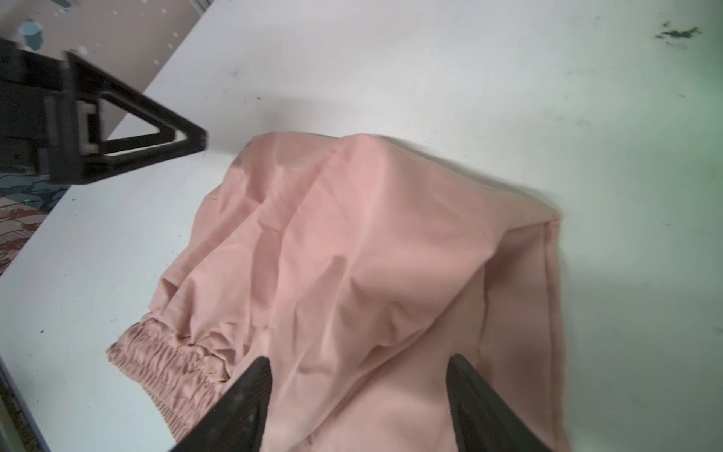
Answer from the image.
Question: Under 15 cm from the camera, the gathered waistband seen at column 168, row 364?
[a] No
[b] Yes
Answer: [a]

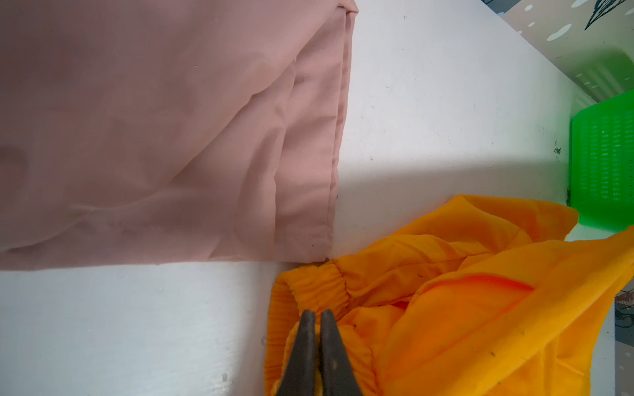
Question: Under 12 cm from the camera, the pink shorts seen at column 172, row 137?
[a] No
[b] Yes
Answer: [b]

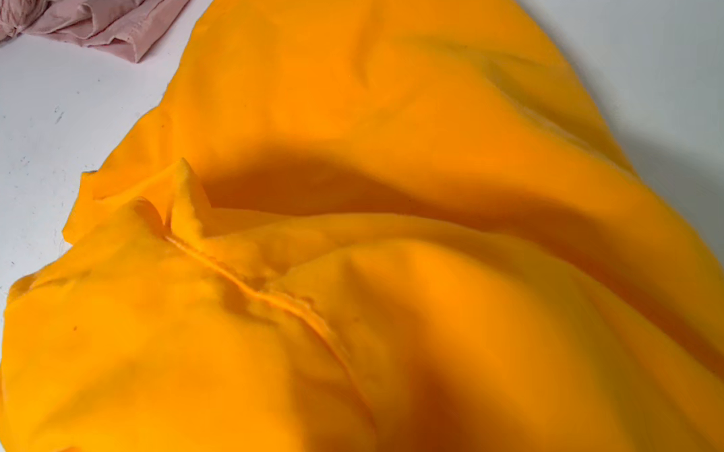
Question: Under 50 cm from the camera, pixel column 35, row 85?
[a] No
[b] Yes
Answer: [b]

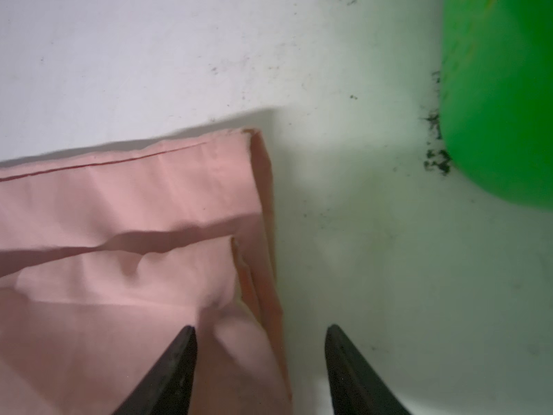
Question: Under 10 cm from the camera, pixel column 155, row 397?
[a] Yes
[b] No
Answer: [a]

